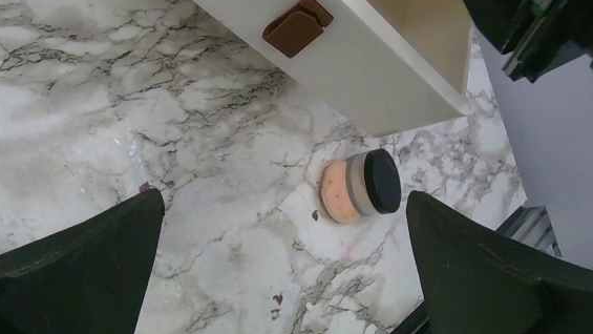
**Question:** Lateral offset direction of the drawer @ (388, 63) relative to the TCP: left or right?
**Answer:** right

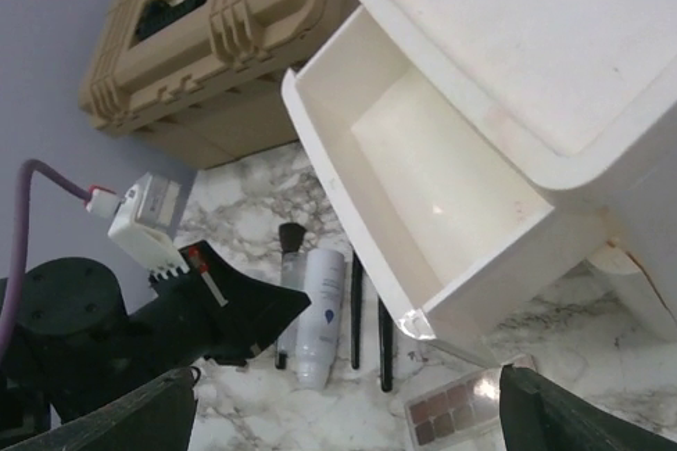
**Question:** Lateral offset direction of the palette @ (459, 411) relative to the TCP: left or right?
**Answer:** right

